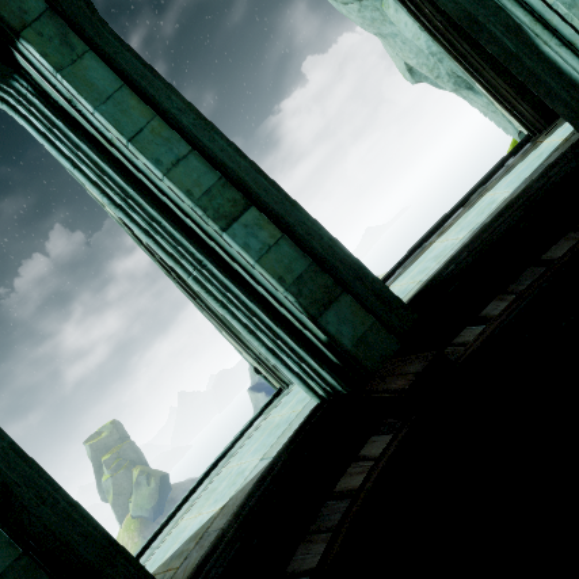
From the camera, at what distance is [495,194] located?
6251 millimetres

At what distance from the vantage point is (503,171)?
7.38 metres

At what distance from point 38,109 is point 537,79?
478 cm

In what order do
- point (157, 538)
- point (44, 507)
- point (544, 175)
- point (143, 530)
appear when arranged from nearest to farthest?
point (44, 507) < point (544, 175) < point (157, 538) < point (143, 530)

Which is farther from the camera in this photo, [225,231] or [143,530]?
[143,530]

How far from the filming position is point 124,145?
13.8ft

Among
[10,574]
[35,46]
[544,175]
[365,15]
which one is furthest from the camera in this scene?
[365,15]

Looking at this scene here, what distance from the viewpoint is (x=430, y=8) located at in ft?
22.2

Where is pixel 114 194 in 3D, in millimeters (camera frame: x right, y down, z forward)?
(-1806, -946, 4424)

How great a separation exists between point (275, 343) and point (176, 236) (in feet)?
4.86

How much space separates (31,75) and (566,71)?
16.3 feet

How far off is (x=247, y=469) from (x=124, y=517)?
231 feet

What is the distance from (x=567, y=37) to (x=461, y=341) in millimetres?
2701

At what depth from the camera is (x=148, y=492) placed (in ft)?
198

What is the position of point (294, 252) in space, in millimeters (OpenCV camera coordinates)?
(28, -319, 4182)

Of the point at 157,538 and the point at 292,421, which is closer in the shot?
the point at 292,421

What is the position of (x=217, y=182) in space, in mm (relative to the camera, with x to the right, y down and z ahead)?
(-705, -988, 4213)

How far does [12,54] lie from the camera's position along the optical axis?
172 inches

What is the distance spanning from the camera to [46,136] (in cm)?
448

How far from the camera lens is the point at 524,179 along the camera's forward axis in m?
5.48

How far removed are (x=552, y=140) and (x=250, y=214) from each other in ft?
14.0

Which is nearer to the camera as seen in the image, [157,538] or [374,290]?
[374,290]

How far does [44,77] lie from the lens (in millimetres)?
4233
